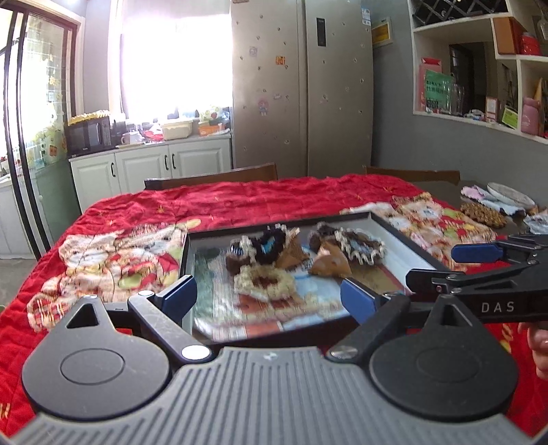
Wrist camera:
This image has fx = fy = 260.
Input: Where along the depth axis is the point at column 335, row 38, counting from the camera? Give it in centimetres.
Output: about 126.8cm
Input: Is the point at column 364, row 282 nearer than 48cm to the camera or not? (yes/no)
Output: yes
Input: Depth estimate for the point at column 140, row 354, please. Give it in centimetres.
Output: about 5.5cm
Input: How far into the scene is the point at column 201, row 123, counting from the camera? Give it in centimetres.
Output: about 186.3cm
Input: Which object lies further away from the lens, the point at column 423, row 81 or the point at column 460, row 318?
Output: the point at column 423, row 81
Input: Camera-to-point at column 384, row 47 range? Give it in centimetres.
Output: about 129.6cm
